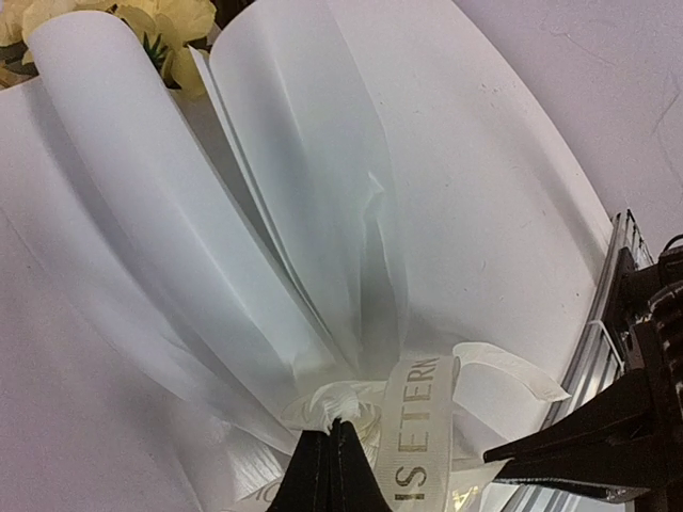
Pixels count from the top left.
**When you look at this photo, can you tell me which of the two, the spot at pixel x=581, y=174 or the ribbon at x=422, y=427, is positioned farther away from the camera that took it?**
the spot at pixel x=581, y=174

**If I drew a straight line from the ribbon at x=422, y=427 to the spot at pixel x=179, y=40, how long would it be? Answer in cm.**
about 16.1 cm

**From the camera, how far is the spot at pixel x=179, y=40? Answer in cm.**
about 12.0 cm

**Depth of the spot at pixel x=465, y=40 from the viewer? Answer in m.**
about 0.437 m

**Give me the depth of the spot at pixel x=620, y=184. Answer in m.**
about 0.469 m

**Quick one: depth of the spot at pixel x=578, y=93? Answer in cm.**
about 45.0 cm

